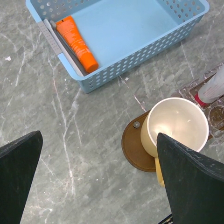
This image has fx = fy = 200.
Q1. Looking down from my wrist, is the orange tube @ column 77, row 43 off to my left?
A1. yep

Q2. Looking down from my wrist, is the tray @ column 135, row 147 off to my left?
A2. nope

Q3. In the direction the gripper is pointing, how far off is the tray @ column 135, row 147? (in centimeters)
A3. 9.6 cm

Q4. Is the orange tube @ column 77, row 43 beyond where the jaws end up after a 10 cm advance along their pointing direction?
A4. yep

